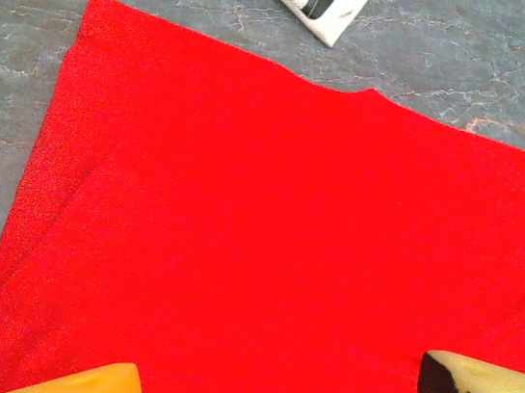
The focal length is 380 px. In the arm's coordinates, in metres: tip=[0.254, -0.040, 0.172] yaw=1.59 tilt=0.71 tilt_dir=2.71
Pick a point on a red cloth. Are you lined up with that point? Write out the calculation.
Red cloth: at (276, 267)
Where the gripper would land if it went straight down: (195, 328)
Error right in the image ~ 0.055 m
Error up in the image ~ 0.039 m
Image right, in the arm's axes = (cos(yaw), sin(yaw)) = (cos(1.59), sin(1.59)) = (-0.019, 1.000)
Image up, in the arm's axes = (-sin(yaw), cos(yaw)) = (-1.000, -0.019)
Move = error right * image right + error up * image up = 0.055 * (-0.019, 1.000) + 0.039 * (-1.000, -0.019) = (-0.040, 0.054) m
Goal = tip + move = (0.254, -0.040) + (-0.040, 0.054) = (0.214, 0.014) m
Length of the move = sqrt((-0.040)**2 + 0.054**2) = 0.067 m
Lined up (within 0.02 m)? 0.067 >= 0.02, so no
